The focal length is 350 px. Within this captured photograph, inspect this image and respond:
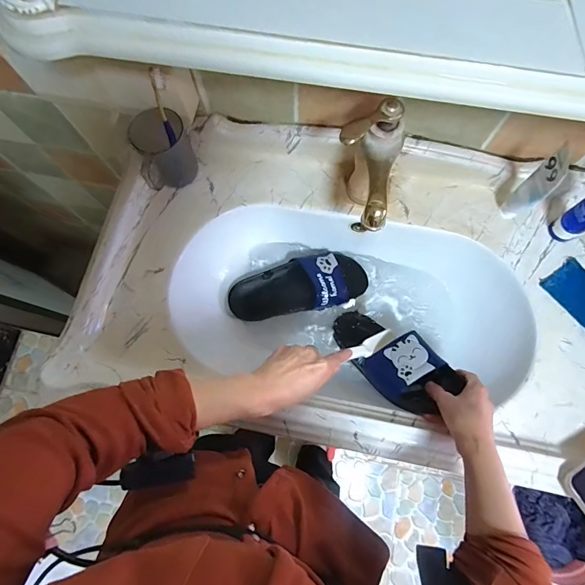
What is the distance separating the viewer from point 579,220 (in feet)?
1.637

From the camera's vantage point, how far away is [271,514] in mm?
357

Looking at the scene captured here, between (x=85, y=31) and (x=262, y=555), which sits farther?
(x=85, y=31)

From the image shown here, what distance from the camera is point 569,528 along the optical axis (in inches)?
43.32

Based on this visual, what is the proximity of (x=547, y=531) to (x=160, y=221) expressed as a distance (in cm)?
144.9

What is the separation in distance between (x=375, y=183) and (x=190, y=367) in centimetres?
37.6

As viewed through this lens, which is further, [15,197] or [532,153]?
[15,197]

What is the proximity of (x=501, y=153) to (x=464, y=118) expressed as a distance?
0.093 metres

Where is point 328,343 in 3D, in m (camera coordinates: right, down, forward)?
(0.065, 0.092, 0.641)

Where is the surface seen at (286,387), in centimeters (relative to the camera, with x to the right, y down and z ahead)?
(-0.7, 11.1, 42.1)

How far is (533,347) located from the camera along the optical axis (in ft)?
1.737

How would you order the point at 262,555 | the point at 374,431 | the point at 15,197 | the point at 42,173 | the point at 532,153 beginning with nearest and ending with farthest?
the point at 262,555 < the point at 374,431 < the point at 532,153 < the point at 42,173 < the point at 15,197

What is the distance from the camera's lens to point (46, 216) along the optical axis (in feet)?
4.257

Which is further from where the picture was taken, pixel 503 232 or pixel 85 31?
pixel 503 232

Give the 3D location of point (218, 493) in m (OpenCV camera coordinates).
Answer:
(-0.077, 0.209, 0.373)

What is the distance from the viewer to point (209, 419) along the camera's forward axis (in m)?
0.373

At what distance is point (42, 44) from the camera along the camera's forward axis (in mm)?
352

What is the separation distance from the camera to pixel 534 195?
50.1 cm

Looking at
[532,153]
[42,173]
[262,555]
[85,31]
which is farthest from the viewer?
[42,173]

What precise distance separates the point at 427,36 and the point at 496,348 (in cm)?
46.9

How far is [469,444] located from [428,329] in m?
0.276

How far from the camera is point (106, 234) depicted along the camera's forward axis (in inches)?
22.21

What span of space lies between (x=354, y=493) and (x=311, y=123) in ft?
3.812
